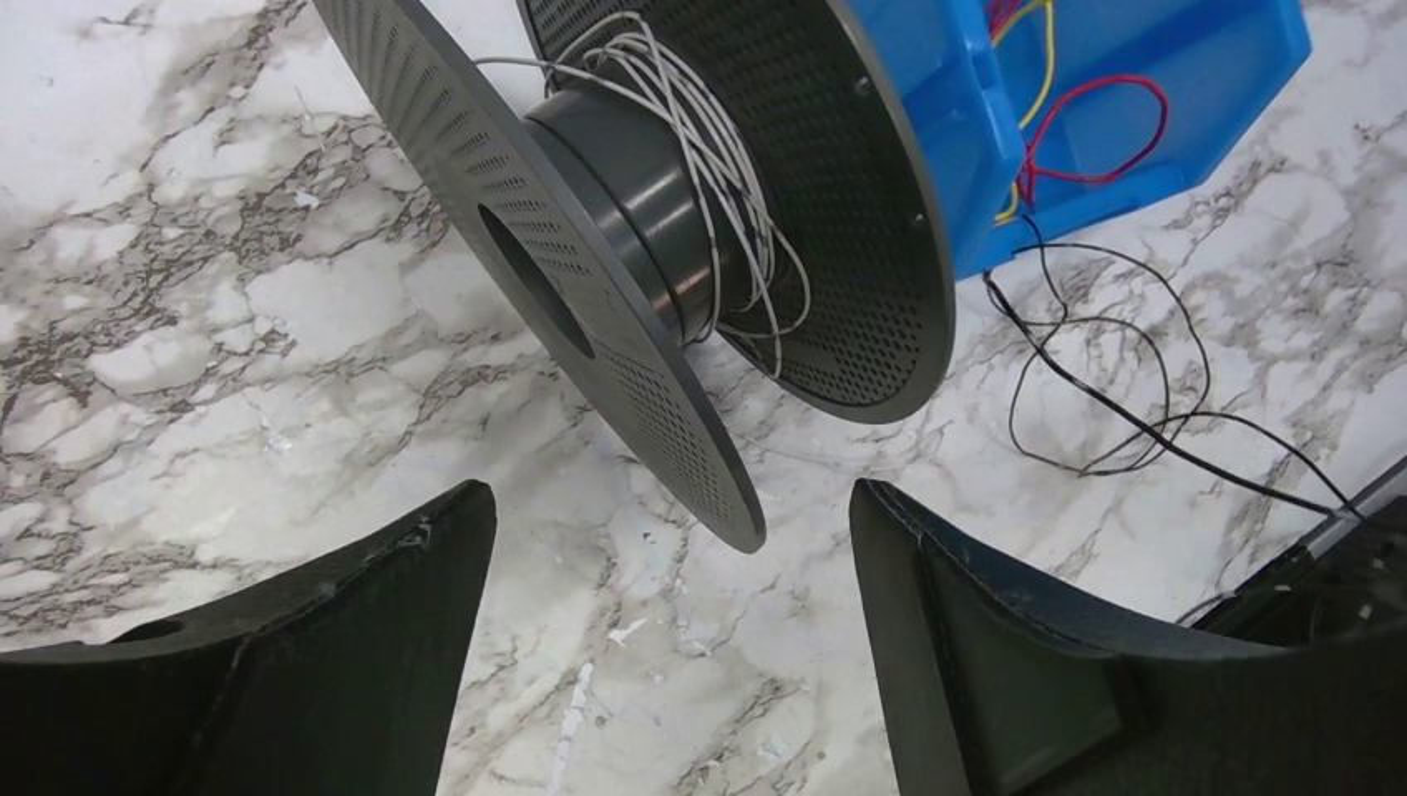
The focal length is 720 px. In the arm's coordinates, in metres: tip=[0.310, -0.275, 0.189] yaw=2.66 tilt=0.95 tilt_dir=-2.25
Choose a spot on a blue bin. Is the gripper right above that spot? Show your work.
Blue bin: at (1218, 48)
Where the gripper would land: (582, 467)
Gap right in the image ≈ 0.249 m
Gap up in the image ≈ 0.175 m
Image right, in the arm's axes = (cos(yaw), sin(yaw)) = (cos(2.66), sin(2.66)) = (-0.886, 0.463)
Image up, in the arm's axes = (-sin(yaw), cos(yaw)) = (-0.463, -0.886)
Move = gap right × image right + gap up × image up = 0.249 × (-0.886, 0.463) + 0.175 × (-0.463, -0.886) = (-0.302, -0.040) m
Target = tip + move = (0.310, -0.275) + (-0.302, -0.040) = (0.008, -0.315) m
Distance to move = √((-0.302)² + (-0.040)²) = 0.305 m
Lined up (within 0.02 m)? 0.305 ≥ 0.02, so no
